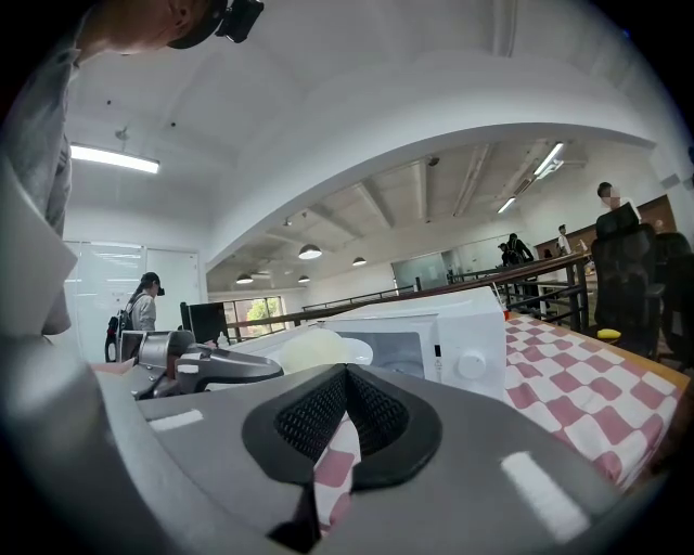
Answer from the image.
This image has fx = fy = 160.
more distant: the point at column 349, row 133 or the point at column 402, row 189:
the point at column 402, row 189
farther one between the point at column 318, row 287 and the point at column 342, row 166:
the point at column 318, row 287
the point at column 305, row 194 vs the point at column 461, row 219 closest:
the point at column 305, row 194
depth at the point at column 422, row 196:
13.2 ft
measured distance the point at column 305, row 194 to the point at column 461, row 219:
17.3 ft
